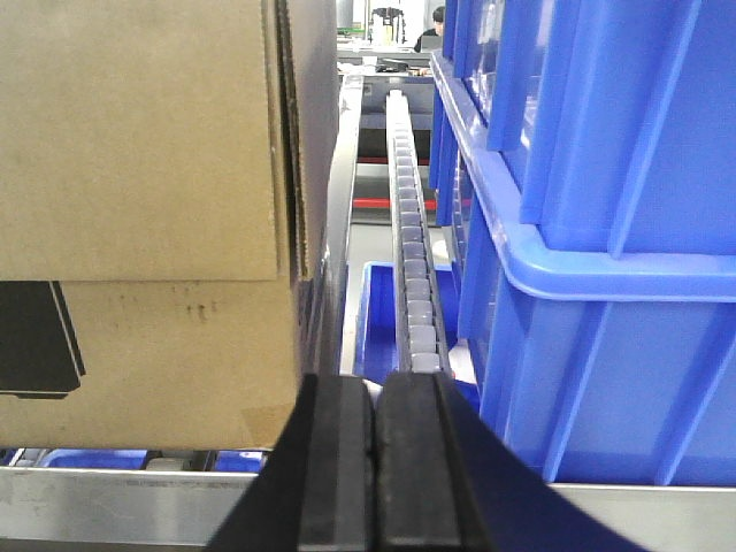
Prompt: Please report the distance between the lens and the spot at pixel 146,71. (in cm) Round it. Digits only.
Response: 22

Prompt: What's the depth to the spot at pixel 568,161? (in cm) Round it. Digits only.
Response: 25

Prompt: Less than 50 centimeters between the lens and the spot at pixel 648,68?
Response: yes

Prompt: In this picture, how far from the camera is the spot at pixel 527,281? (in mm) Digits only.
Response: 256

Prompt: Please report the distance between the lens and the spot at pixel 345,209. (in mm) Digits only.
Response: 602

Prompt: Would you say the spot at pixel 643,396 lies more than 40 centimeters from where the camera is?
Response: no

